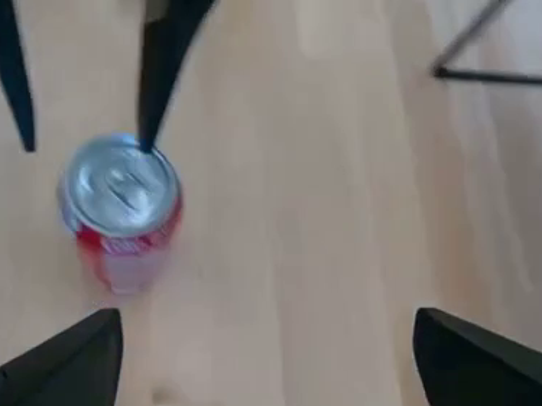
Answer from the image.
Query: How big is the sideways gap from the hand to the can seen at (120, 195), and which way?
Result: left: 62mm
